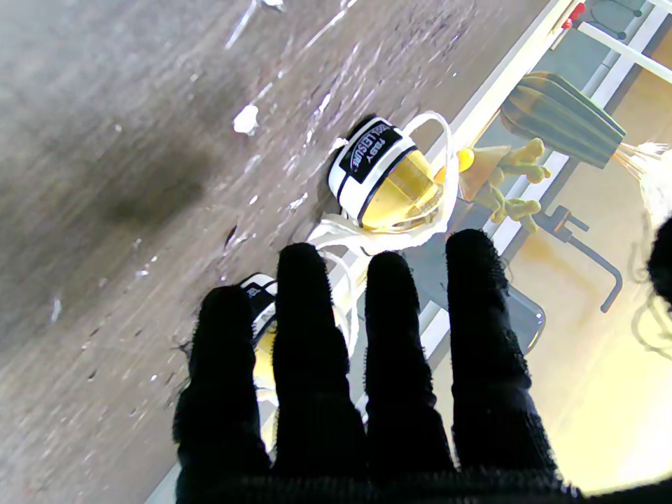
### Say the depth of pixel x=10, y=222. Report lengths in centimeters. A rough figure will do.
approximately 9 centimeters

### What distance is there between pixel x=40, y=454 and pixel x=8, y=316? Report lengths in centimeters. A rough figure will do.
approximately 11 centimeters

### How far away does pixel x=220, y=99 sit from the point where this was shot? Report lengths in centimeters. A rough figure will do.
approximately 13 centimeters

